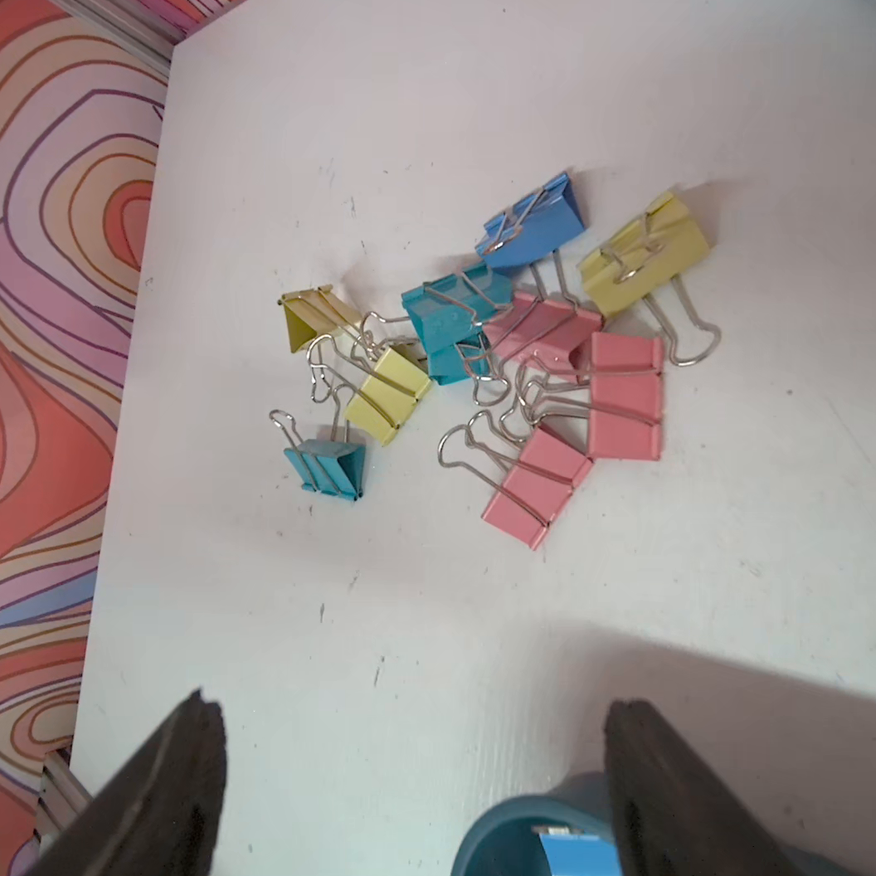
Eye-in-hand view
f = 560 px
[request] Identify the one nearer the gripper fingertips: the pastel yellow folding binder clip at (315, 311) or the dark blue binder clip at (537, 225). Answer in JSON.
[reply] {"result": "dark blue binder clip"}
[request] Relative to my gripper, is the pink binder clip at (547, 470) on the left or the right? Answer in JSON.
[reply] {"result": "right"}
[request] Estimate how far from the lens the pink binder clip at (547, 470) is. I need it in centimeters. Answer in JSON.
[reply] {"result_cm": 27.2}
